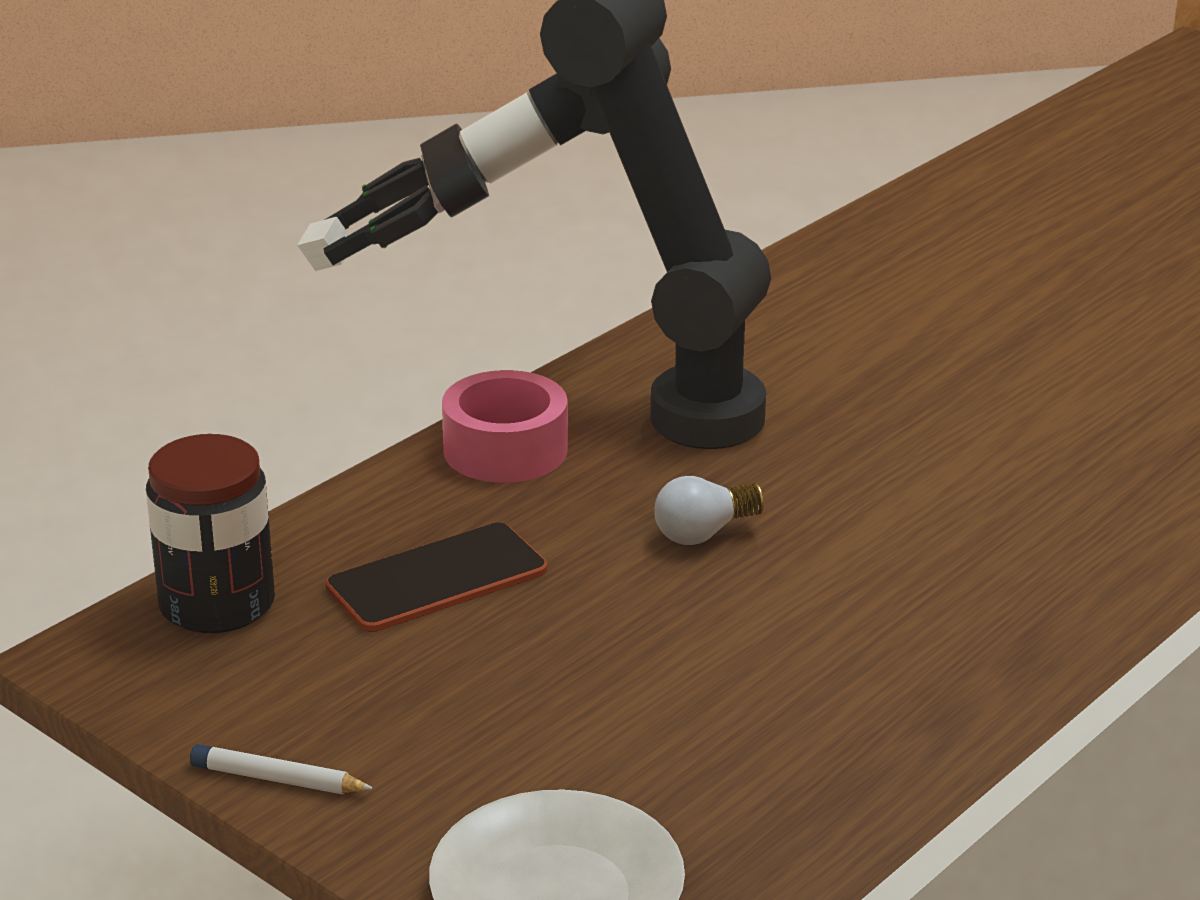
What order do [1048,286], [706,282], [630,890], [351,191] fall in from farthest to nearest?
[351,191] > [1048,286] > [706,282] > [630,890]

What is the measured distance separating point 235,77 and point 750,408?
7.734ft

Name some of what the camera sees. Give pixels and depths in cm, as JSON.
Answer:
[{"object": "bulb", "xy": [702, 508], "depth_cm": 182.8}, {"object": "marker", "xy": [275, 770], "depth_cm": 159.7}]

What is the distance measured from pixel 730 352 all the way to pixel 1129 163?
0.729 m

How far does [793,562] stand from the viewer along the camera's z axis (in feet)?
6.035

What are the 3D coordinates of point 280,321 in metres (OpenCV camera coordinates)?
(-0.481, -0.193, 3.557)

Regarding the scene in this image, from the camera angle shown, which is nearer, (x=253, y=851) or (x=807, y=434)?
(x=253, y=851)

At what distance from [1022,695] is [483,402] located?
21.56 inches

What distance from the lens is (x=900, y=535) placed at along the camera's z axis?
187.3cm

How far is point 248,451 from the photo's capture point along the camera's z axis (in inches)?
68.21

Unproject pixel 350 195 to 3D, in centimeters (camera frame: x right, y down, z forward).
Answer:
(-41.6, -42.5, 394.3)

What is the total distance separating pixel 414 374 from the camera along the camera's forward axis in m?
3.419

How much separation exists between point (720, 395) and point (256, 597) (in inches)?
17.72

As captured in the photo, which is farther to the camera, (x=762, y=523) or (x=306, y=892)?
(x=762, y=523)

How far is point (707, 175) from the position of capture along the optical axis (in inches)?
158.19

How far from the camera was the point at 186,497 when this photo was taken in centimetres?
169.2

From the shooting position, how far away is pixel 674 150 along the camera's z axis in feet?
6.218

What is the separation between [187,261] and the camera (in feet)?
12.236
